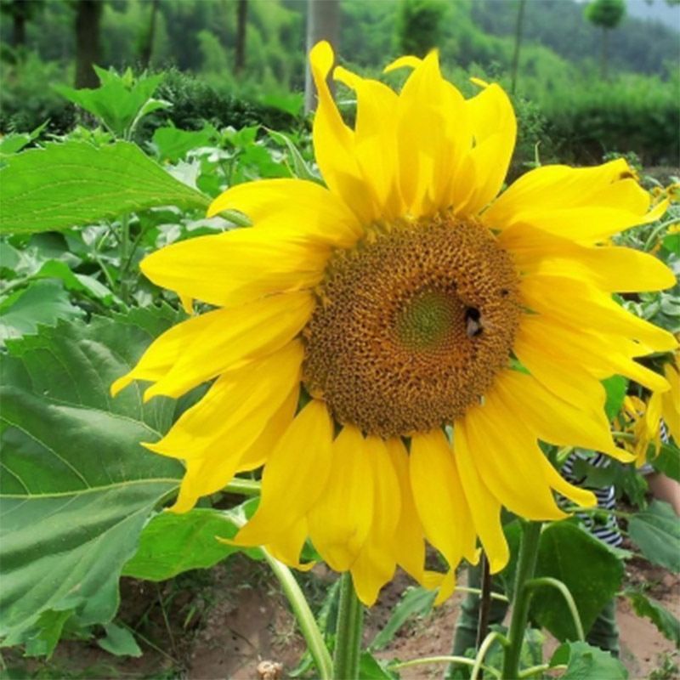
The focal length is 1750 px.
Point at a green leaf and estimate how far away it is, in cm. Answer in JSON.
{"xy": [185, 544], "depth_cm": 101.7}
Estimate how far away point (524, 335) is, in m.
0.92
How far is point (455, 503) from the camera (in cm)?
90.9
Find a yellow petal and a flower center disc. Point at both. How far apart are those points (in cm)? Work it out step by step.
Yellow petal: at (236, 265), depth ≈ 84.0 cm
Flower center disc: at (411, 326), depth ≈ 91.2 cm
Offset in the image plane ≈ 9.1 cm
Depth offset = 91.2 - 84.0 = 7.2 cm
Total distance = √(offset in the image plane² + depth offset²) = √(9.1² + 7.2²) = 11.6 cm
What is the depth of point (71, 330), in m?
0.96
